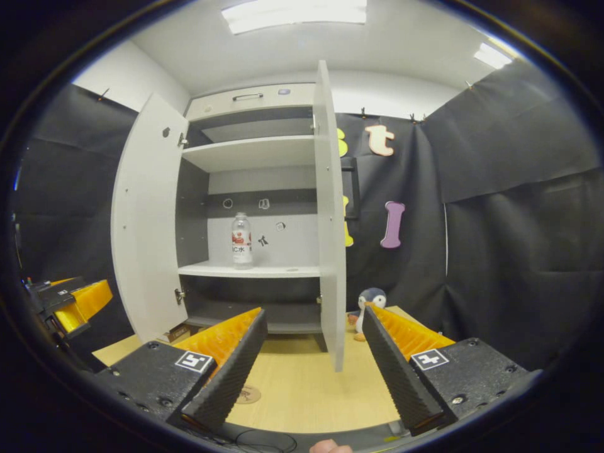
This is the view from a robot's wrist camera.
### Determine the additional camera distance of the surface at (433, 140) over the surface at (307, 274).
Around 0.436 m deeper.

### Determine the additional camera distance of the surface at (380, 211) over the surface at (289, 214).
Around 0.187 m deeper.

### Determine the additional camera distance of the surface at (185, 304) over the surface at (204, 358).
Around 0.511 m deeper.

